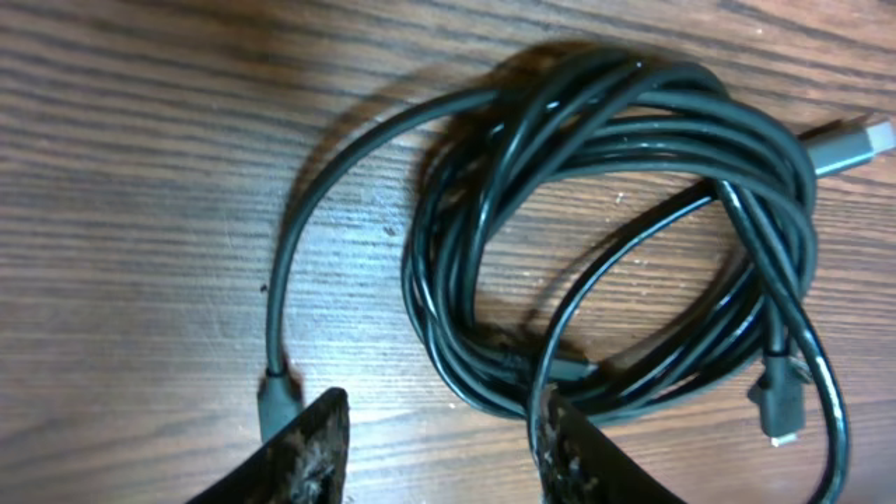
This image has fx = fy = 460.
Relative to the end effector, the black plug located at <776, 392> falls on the right.
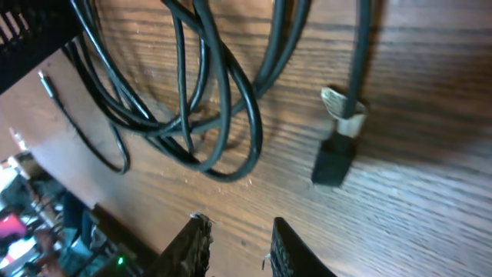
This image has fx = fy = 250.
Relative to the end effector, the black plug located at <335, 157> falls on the right.
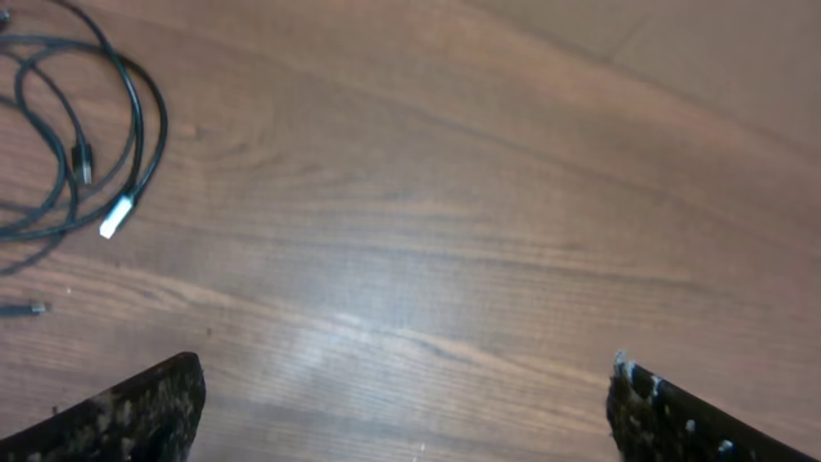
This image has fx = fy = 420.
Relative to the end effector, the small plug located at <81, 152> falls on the left.
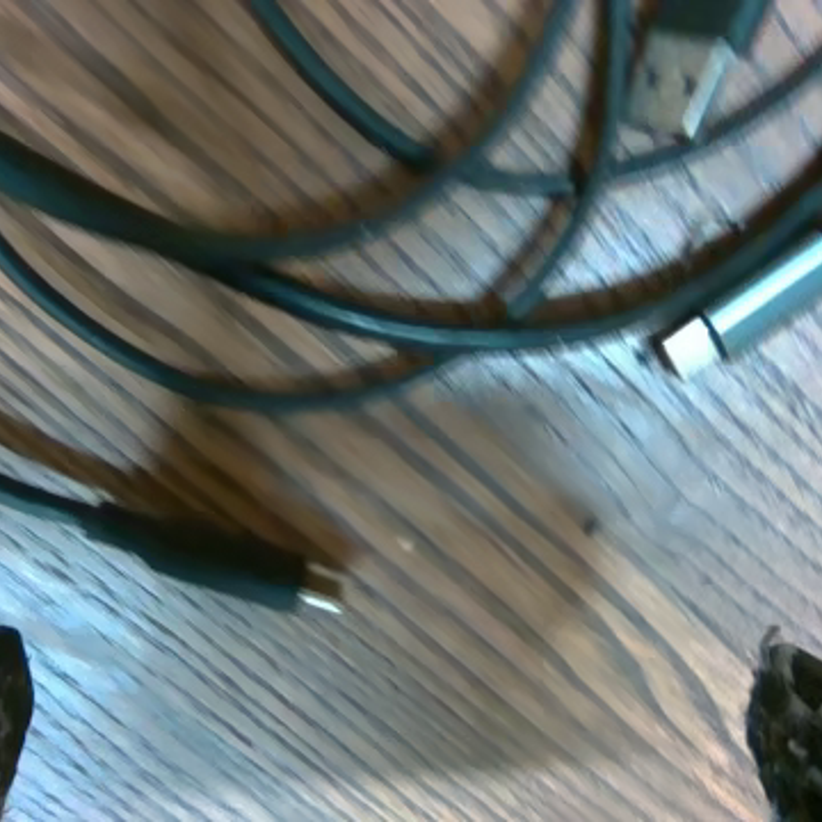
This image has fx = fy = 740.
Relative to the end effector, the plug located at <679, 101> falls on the right.
